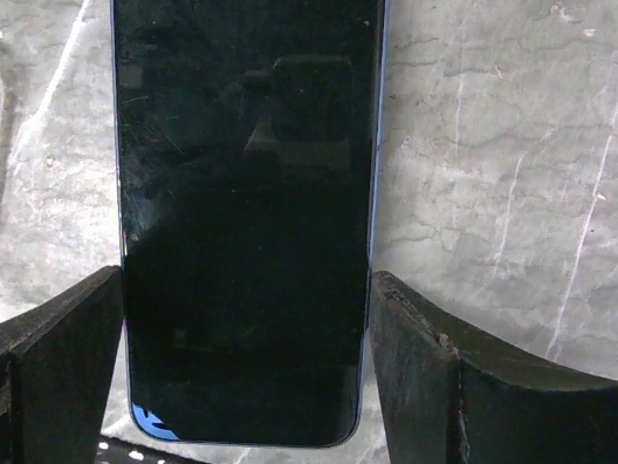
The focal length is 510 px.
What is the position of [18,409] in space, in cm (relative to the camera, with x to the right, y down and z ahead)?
(-4.8, 2.9, 8.1)

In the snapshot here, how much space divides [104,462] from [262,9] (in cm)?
18.4

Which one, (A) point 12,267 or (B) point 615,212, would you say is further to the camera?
(A) point 12,267

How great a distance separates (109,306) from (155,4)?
0.260ft

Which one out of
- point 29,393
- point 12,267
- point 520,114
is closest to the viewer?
point 29,393

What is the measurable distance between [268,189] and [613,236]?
0.105 meters

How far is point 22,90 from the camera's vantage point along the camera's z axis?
162mm

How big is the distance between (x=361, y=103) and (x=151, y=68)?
0.057m

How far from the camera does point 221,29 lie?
0.427ft

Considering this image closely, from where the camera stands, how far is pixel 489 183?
0.157 meters

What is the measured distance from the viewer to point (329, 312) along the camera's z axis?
0.149m

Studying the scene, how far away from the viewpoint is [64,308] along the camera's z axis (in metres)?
0.104

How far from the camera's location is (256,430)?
0.155 m

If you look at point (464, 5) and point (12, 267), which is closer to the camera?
point (464, 5)

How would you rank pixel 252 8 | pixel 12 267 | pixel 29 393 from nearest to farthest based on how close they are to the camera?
pixel 29 393 < pixel 252 8 < pixel 12 267

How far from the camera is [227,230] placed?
0.142m

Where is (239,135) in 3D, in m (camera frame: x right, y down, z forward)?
(-0.019, -0.026, 0.137)

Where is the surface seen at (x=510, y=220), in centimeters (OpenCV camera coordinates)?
(6.1, -0.4, 16.0)

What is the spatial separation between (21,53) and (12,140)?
3.0 cm

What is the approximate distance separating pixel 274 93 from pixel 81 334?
0.252 feet

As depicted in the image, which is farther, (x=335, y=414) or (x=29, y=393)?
(x=335, y=414)

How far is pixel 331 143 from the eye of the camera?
139 millimetres

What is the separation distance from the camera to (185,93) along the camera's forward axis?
13.4 centimetres
